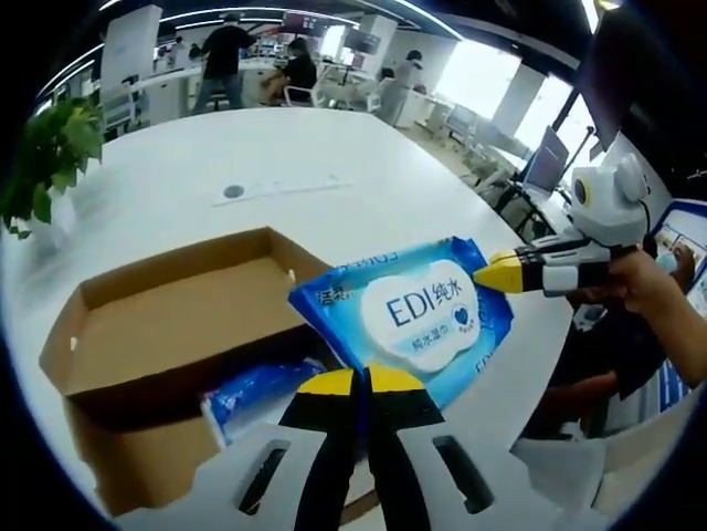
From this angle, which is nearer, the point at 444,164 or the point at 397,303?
the point at 397,303

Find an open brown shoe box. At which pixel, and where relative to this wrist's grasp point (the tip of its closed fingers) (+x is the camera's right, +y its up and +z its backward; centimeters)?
(177, 299), offset (-19.6, 1.2, -6.7)

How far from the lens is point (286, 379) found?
17.1cm

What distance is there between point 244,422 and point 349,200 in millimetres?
400

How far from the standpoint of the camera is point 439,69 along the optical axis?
349.0cm

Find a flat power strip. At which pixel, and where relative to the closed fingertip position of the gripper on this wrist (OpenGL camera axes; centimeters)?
[276, 188], offset (-15.9, 19.2, -28.2)

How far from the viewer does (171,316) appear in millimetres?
165

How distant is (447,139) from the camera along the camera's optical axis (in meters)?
3.867

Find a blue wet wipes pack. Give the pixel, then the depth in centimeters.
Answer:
[411,315], 14.3 centimeters

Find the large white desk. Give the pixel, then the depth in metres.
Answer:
[199, 155], 0.416 metres

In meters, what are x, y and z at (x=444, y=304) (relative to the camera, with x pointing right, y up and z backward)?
(0.060, -0.030, -0.161)

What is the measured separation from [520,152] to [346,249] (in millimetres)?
4388

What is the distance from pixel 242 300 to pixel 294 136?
0.557m

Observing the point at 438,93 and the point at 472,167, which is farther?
the point at 438,93

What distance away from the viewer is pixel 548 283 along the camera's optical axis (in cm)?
14.2

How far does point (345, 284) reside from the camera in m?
0.136

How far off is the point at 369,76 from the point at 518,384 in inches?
143.94

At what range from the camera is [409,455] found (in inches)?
1.73

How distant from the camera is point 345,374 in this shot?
0.104m

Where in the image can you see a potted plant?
(39, 149)

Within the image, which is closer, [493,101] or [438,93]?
[493,101]

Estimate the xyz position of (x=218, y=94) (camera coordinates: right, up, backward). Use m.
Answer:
(-1.575, 1.845, -1.678)
